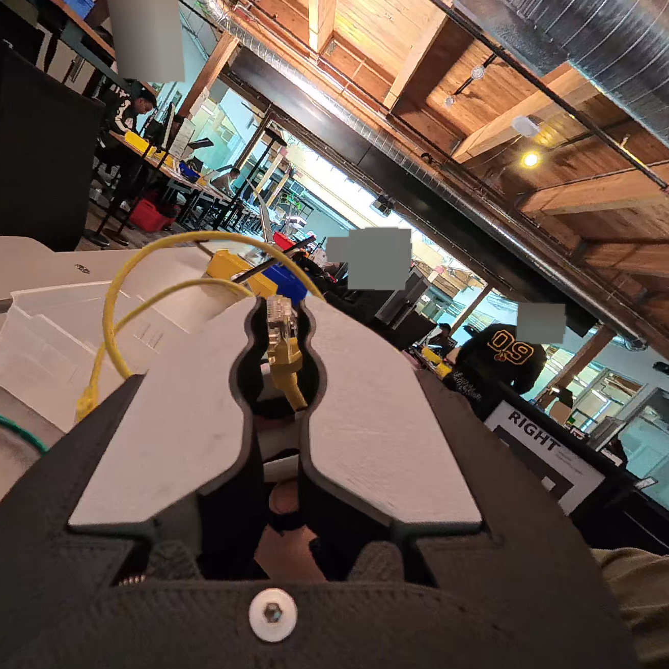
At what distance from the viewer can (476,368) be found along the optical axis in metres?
1.808

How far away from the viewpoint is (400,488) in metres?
0.071

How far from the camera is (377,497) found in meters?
0.069

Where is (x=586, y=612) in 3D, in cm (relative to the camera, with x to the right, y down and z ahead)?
(3.2, 3.6, 5.9)

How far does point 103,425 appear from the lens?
76 mm

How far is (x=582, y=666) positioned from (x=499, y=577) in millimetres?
12

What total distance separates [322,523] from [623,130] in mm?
5008

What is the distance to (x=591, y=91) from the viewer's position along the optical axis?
327.5 centimetres

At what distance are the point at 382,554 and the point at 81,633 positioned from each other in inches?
1.56

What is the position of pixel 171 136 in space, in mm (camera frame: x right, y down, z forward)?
(-1398, -1676, 3289)

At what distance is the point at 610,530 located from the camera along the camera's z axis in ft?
3.808

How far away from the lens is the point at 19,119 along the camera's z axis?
77.0 centimetres

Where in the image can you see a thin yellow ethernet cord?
(283, 352)

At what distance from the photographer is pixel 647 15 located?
2.040 meters

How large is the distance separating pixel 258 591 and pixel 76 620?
0.072ft
